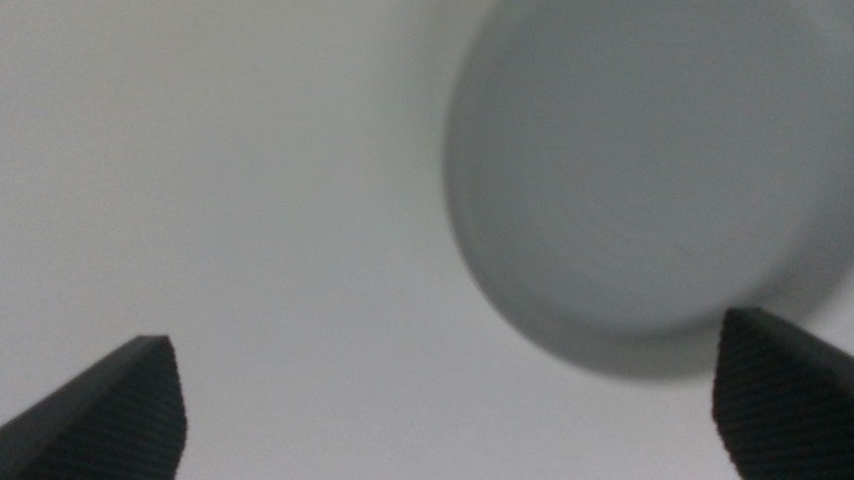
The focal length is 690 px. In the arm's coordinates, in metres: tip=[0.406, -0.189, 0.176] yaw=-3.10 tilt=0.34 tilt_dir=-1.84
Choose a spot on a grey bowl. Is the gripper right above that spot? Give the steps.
Grey bowl: pixel (661, 145)
Where the gripper would land: (388, 254)
Offset right in the picture ≈ 0.118 m
Offset up in the picture ≈ 0.040 m
Picture right, in the arm's axes = (cos(yaw), sin(yaw)) = (cos(-3.10), sin(-3.10)) = (-0.999, -0.042)
Picture up, in the arm's axes = (-sin(yaw), cos(yaw)) = (0.042, -0.999)
Move = offset right · picture right + offset up · picture up = 0.118 · (-0.999, -0.042) + 0.040 · (0.042, -0.999) = (-0.116, -0.045) m
Goal = tip + move = (0.406, -0.189) + (-0.116, -0.045) = (0.290, -0.234) m
Length of the move = √((-0.116)² + (-0.045)²) = 0.124 m
Lined up (within 0.02 m)? 0.124 ≥ 0.02, so no
